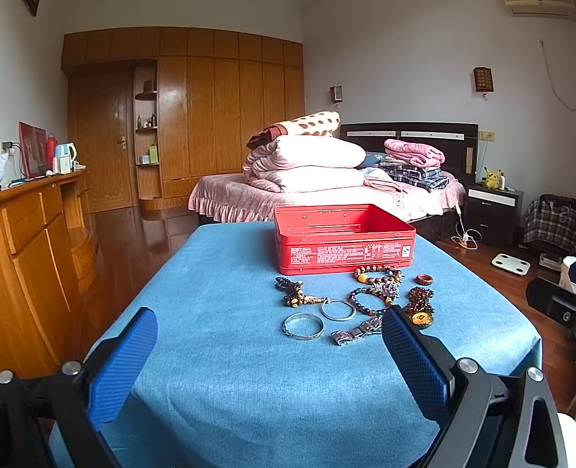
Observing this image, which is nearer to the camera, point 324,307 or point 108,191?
point 324,307

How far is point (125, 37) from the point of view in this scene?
241.0cm

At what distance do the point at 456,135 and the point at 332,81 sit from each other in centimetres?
203.5

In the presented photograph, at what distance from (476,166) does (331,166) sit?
5.437 ft

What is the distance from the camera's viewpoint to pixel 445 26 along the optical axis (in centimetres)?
194.1

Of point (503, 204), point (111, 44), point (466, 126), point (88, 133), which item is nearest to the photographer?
point (503, 204)

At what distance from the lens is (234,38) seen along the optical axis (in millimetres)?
3207

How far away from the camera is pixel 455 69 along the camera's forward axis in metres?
2.065

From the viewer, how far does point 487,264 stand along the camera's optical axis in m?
1.582

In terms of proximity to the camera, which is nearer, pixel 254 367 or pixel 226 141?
pixel 254 367

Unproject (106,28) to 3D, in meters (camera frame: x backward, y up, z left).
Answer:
(-2.218, 2.628, 2.270)

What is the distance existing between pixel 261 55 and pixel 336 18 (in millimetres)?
1274

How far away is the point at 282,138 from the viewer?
139.1 cm

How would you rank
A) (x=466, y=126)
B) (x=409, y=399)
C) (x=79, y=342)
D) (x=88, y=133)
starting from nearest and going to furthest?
(x=409, y=399)
(x=79, y=342)
(x=466, y=126)
(x=88, y=133)

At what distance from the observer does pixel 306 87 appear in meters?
4.001

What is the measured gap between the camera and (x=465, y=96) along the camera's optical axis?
6.819ft

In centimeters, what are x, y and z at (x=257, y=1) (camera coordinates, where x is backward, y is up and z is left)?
(-315.9, 360.3, 40.3)

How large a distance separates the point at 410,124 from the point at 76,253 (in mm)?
3222

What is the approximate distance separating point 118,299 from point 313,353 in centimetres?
142.0

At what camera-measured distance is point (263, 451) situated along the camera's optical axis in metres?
0.219

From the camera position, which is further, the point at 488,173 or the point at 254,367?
the point at 488,173

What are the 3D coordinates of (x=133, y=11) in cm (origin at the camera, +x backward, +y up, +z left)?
(-232.1, 292.2, 197.4)

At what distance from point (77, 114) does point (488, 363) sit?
4.403 meters
